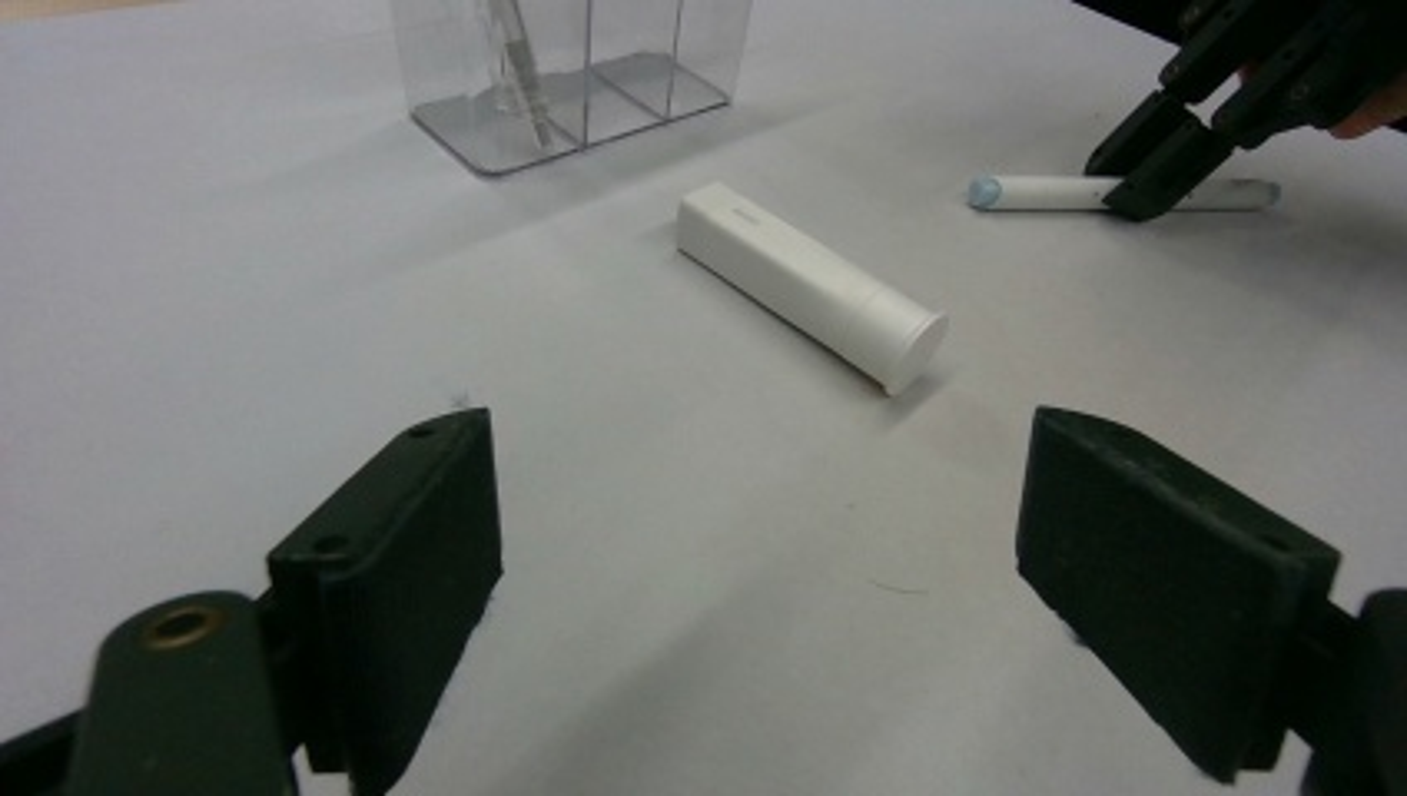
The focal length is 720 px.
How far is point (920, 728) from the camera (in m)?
0.15
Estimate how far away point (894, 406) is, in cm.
20.8
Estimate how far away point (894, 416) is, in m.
0.20
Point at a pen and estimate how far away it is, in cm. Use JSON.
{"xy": [1046, 194], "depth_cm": 28.6}
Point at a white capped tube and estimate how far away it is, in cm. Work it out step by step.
Pixel: (811, 286)
Edge pixels: (679, 210), (925, 362)
Size in pixels = √((925 − 679)² + (362 − 210)²) = 289 px
True size ≈ 9.0 cm
Distance = focal length × true size / size in pixels = 720 × 9.0 / 289 = 22.4 cm
